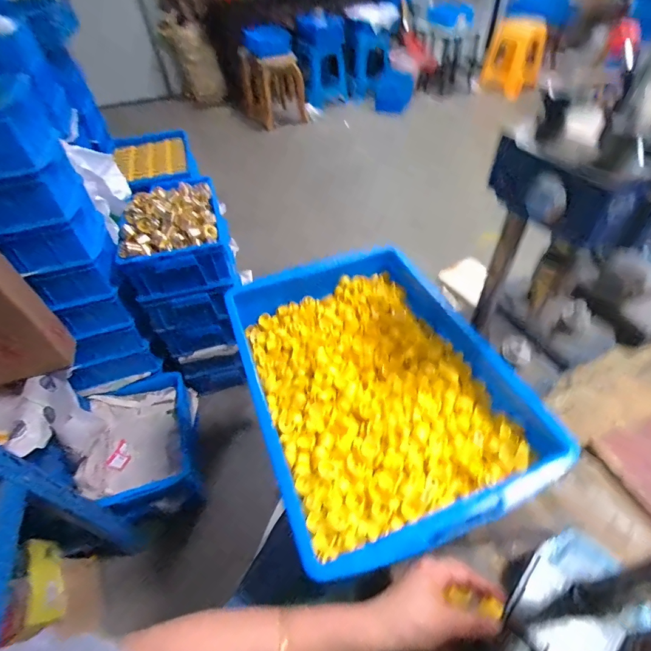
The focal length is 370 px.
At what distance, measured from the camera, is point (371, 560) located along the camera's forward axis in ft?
1.271

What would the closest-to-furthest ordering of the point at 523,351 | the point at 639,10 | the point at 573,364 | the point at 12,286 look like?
the point at 523,351 < the point at 573,364 < the point at 12,286 < the point at 639,10

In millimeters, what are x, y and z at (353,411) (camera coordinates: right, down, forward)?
(42, 132, 571)

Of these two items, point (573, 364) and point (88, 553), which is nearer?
point (573, 364)

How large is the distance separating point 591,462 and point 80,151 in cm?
163.5

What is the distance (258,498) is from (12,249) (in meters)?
0.919

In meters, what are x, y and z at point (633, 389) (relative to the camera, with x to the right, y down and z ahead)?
(0.512, 0.106, 0.618)

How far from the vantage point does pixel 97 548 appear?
921 mm

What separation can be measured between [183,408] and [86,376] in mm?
276

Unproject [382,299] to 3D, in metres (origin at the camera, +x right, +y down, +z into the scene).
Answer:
(0.110, -0.050, 0.714)

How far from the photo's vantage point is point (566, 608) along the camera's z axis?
39.6 cm

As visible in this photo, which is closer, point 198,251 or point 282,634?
point 282,634

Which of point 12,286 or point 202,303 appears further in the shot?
point 202,303

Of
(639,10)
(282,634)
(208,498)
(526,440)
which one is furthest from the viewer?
(639,10)

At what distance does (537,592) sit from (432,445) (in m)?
0.188

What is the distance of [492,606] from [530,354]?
362 mm

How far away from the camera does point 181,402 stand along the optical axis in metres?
1.098

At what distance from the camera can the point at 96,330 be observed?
39.40 inches

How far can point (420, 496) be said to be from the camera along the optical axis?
0.466 m

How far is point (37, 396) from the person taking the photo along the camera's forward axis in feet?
2.703

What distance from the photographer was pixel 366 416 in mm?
565

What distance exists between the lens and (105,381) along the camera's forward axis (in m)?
1.080

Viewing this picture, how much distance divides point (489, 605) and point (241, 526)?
0.940 meters
